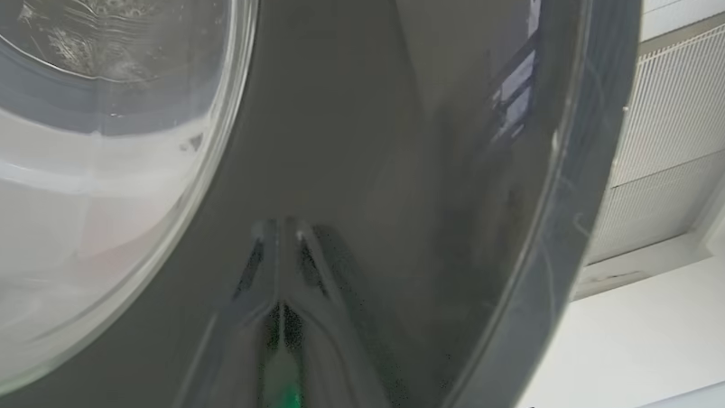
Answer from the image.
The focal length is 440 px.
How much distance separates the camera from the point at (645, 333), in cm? 225.0
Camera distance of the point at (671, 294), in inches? 92.1
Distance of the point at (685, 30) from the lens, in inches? 65.1
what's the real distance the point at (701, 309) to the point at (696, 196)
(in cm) 51.7
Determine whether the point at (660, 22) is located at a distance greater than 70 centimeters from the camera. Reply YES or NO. YES
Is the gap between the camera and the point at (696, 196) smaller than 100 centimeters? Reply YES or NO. NO
